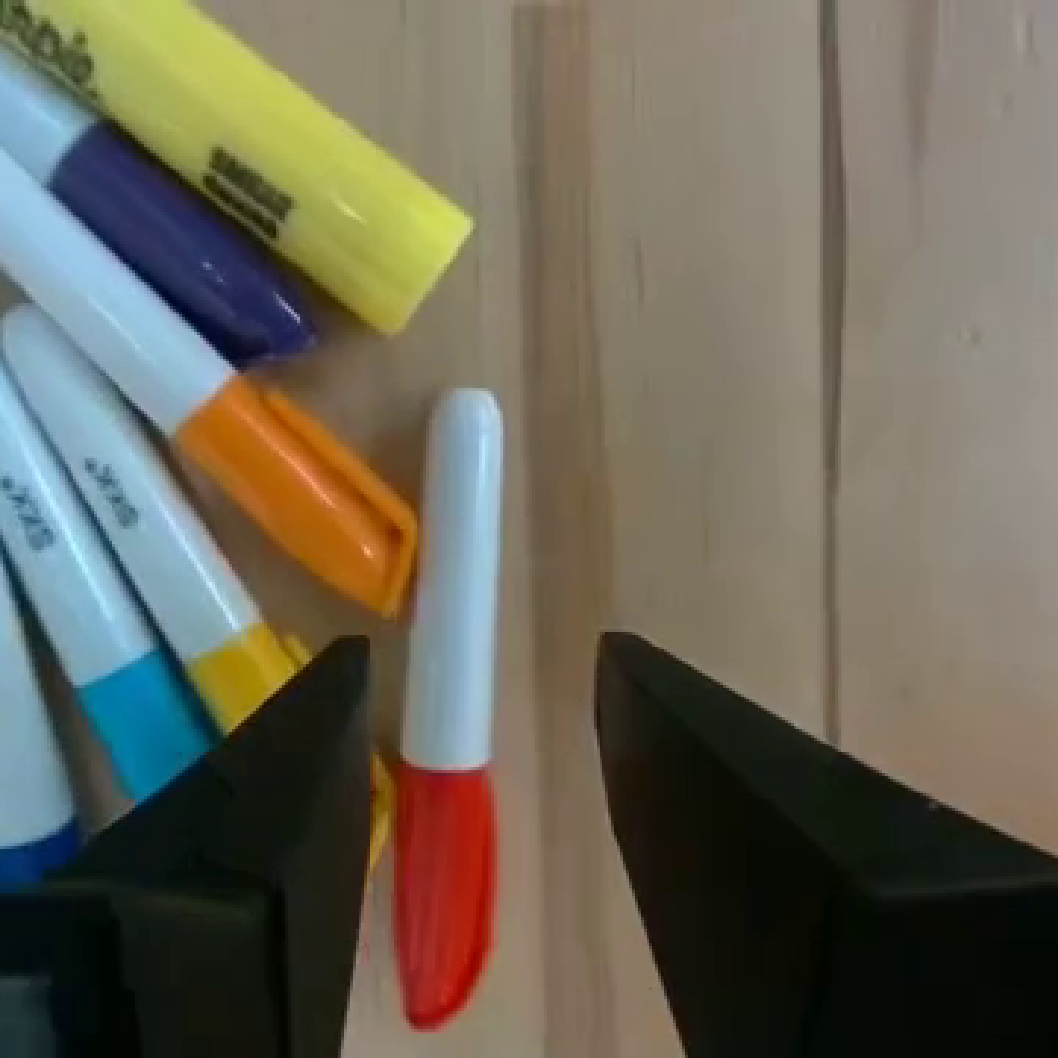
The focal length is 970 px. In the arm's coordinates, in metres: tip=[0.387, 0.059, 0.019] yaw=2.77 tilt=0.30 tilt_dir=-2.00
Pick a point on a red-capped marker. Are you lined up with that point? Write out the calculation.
Red-capped marker: pixel (448, 803)
Spot straight below the gripper: (490, 655)
Offset right in the picture: about -0.006 m
Offset up in the picture: about -0.021 m
Picture right, in the arm's axes = (cos(yaw), sin(yaw)) = (cos(2.77), sin(2.77)) = (-0.932, 0.363)
Picture up, in the arm's axes = (-sin(yaw), cos(yaw)) = (-0.363, -0.932)
Move = offset right * picture right + offset up * picture up = -0.006 * (-0.932, 0.363) + (-0.021) * (-0.363, -0.932) = (0.013, 0.017) m
Target = tip + move = (0.387, 0.059) + (0.013, 0.017) = (0.400, 0.076) m
Distance to move = sqrt(0.013^2 + 0.017^2) = 0.021 m
Lined up (within 0.02 m)? 0.021 >= 0.02, so no
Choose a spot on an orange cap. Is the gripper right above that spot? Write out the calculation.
Orange cap: pixel (304, 486)
Spot straight below the gripper: (490, 655)
Offset right in the picture: about -0.025 m
Offset up in the picture: about 0.023 m
Picture right, in the arm's axes = (cos(yaw), sin(yaw)) = (cos(2.77), sin(2.77)) = (-0.932, 0.363)
Picture up, in the arm's axes = (-sin(yaw), cos(yaw)) = (-0.363, -0.932)
Move = offset right * picture right + offset up * picture up = -0.025 * (-0.932, 0.363) + 0.023 * (-0.363, -0.932) = (0.015, -0.031) m
Target = tip + move = (0.387, 0.059) + (0.015, -0.031) = (0.402, 0.028) m
Distance to move = sqrt(0.015^2 + (-0.031)^2) = 0.034 m
Lined up (within 0.02 m)? 0.034 >= 0.02, so no
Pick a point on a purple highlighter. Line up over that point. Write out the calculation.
Purple highlighter: pixel (192, 254)
Spot straight below the gripper: (490, 655)
Offset right in the picture: about -0.040 m
Offset up in the picture: about 0.052 m
Picture right, in the arm's axes = (cos(yaw), sin(yaw)) = (cos(2.77), sin(2.77)) = (-0.932, 0.363)
Picture up, in the arm's axes = (-sin(yaw), cos(yaw)) = (-0.363, -0.932)
Move = offset right * picture right + offset up * picture up = -0.040 * (-0.932, 0.363) + 0.052 * (-0.363, -0.932) = (0.018, -0.063) m
Target = tip + move = (0.387, 0.059) + (0.018, -0.063) = (0.405, -0.004) m
Distance to move = sqrt(0.018^2 + (-0.063)^2) = 0.066 m
Already lined up (within 0.02 m)? 0.066 >= 0.02, so no
